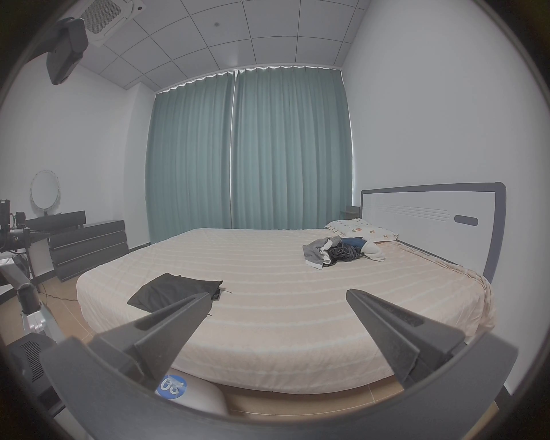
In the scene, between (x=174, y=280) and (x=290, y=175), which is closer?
(x=174, y=280)

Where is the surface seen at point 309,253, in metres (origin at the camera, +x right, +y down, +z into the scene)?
(0.191, 0.178, 0.785)

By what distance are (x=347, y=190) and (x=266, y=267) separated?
1737mm

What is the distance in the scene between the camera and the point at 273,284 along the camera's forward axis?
0.58 m

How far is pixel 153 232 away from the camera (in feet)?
7.08

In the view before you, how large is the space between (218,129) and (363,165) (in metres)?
2.01

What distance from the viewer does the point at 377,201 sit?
1.30m

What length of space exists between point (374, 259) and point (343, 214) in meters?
1.36

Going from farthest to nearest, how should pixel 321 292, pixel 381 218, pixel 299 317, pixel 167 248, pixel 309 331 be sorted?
1. pixel 381 218
2. pixel 167 248
3. pixel 321 292
4. pixel 299 317
5. pixel 309 331

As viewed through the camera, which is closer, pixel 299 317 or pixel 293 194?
pixel 299 317

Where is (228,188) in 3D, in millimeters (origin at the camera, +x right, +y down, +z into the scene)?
(-637, -442, 1997)

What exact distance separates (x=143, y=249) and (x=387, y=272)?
1519mm

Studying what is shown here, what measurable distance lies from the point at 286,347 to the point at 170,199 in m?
2.52

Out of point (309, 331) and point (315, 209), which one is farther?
point (315, 209)

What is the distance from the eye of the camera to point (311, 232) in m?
1.54

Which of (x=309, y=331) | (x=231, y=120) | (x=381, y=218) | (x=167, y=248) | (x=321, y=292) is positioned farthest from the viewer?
(x=231, y=120)

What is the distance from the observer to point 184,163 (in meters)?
1.97

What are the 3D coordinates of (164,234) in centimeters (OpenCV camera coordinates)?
(-186.5, 23.6, 215.9)

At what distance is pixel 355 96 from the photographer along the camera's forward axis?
1.46m

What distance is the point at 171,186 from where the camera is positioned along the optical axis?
79.85 inches

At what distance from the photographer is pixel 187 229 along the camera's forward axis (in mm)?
2129

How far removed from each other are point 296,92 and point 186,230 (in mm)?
2668

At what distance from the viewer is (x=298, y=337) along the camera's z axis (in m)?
0.31
